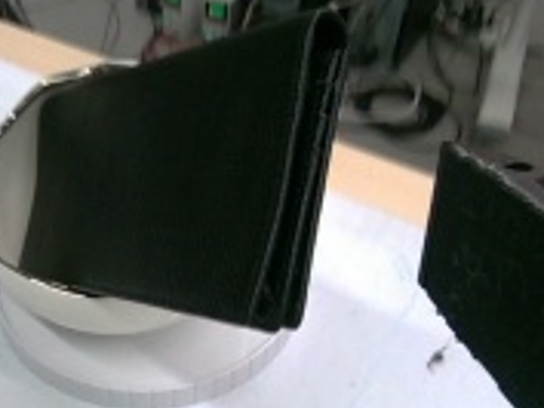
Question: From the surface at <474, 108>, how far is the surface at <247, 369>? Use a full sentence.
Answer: The surface at <474, 108> and the surface at <247, 369> sit about 58.3 in from each other.

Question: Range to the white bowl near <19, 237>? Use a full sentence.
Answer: The camera is separated from the white bowl near <19, 237> by 11.9 in.

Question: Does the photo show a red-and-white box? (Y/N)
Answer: N

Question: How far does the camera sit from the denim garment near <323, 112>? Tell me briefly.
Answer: This photo doesn't show any denim garment.

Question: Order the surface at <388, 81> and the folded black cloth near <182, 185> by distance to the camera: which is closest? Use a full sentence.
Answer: Of the surface at <388, 81> and the folded black cloth near <182, 185>, the one in front from the camera's view is the folded black cloth near <182, 185>.

